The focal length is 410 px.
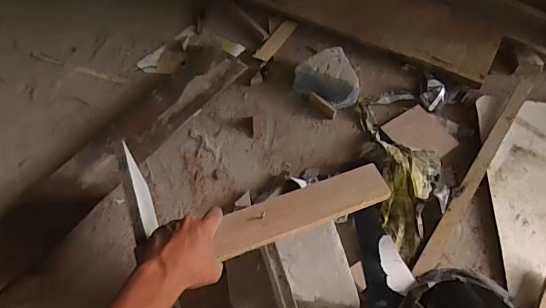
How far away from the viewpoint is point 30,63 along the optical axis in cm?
101.5

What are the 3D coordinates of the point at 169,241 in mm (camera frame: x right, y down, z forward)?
(-120, 101, 476)

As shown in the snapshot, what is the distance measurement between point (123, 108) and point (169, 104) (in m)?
0.116

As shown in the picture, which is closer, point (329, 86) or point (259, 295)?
point (259, 295)

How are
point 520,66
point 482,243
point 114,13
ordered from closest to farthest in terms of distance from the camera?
point 482,243 → point 520,66 → point 114,13

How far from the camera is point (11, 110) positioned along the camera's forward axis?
92.5cm

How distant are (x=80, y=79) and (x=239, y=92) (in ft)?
1.277

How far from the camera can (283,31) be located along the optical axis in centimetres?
105.6

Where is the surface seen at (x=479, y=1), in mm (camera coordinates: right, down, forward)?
(517, -381, 1023)

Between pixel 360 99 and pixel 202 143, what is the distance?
1.218ft

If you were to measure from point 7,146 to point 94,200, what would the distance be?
0.266 m

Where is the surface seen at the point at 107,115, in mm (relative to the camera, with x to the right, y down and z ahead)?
(-369, -85, 909)

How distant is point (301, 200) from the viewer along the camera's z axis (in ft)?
1.813

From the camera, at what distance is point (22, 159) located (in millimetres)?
861

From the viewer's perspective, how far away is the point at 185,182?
0.828 metres

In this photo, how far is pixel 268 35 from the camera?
104.9 cm

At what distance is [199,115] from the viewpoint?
0.908m

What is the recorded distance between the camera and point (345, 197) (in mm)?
554

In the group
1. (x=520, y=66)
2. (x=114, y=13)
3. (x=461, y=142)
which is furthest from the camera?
(x=114, y=13)

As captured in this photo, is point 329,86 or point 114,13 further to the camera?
point 114,13

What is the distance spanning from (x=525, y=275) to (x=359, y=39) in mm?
630

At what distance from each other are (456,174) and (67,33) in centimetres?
99.0

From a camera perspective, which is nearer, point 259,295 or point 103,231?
point 259,295
